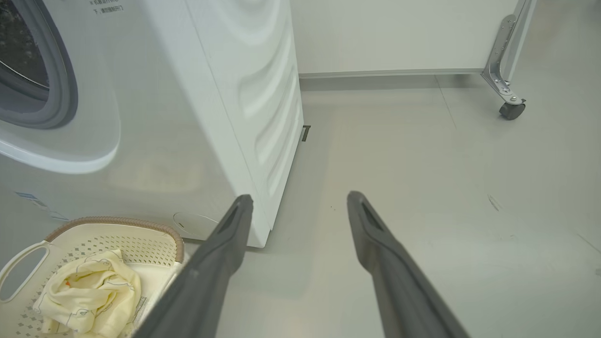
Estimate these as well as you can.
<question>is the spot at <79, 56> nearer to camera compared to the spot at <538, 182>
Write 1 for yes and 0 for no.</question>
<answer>1</answer>
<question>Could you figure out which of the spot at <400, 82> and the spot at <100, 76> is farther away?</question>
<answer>the spot at <400, 82></answer>
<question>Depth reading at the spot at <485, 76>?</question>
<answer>74.1 cm</answer>
